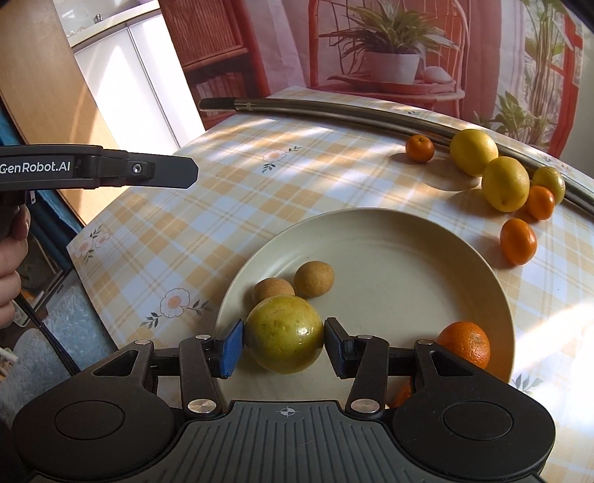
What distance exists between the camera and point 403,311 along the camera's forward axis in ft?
0.58

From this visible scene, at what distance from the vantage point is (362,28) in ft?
1.47

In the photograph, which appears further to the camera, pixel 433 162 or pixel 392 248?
pixel 433 162

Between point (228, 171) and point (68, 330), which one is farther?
point (228, 171)

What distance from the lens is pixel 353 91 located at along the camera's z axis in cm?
58.7

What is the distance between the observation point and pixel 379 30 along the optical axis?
17.43 inches

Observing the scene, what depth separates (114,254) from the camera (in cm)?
28.7

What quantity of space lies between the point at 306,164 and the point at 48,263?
6.253 feet

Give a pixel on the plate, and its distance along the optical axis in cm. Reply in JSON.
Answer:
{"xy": [401, 253], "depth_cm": 20.4}

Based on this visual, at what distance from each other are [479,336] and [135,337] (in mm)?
257

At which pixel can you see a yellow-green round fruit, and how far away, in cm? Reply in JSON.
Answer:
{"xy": [284, 333], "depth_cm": 11.7}

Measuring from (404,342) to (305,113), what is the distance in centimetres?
37.6

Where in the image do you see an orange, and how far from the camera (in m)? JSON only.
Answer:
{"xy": [464, 344], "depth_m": 0.127}

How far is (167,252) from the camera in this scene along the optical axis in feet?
0.88

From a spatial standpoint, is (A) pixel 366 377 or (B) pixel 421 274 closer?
(A) pixel 366 377

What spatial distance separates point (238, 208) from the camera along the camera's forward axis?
0.29 m

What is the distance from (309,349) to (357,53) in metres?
0.67

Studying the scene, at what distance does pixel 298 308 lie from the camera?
12.4cm

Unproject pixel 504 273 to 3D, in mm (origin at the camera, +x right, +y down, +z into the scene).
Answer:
(184, 12, 178)

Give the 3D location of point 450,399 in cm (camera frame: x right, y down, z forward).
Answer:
(4.2, 3.5, 5.4)
